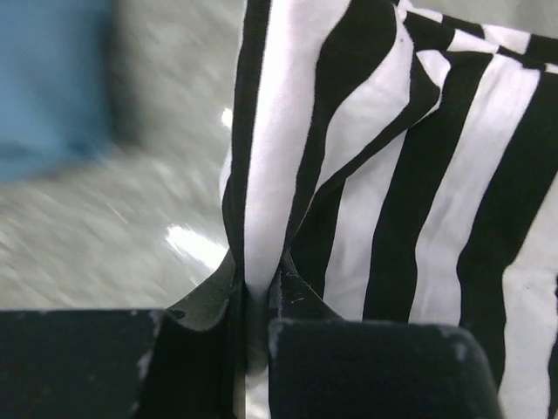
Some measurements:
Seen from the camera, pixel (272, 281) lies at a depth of 4.0 inches.
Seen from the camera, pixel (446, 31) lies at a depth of 5.5 inches.
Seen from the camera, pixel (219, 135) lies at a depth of 6.7 inches.
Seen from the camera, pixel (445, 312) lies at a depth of 6.2 inches.
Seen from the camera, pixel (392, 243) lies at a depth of 6.1 inches.
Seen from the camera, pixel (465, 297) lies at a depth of 6.2 inches.
